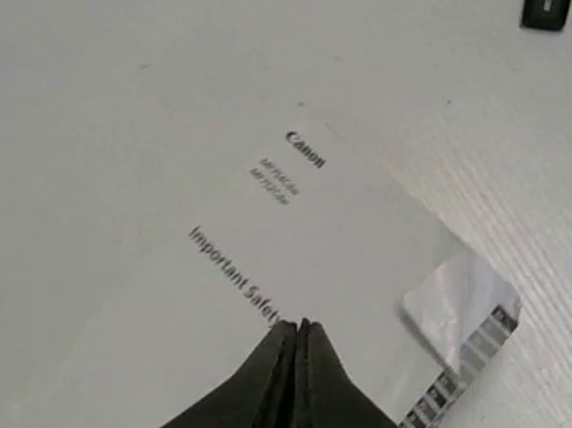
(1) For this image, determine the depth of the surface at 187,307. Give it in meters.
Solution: 0.366
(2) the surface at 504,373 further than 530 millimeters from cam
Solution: No
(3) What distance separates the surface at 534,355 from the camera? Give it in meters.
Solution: 0.317
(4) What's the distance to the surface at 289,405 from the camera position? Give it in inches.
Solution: 3.9
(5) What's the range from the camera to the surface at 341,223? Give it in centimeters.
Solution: 34.6
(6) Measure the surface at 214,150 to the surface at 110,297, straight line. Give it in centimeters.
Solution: 10.5
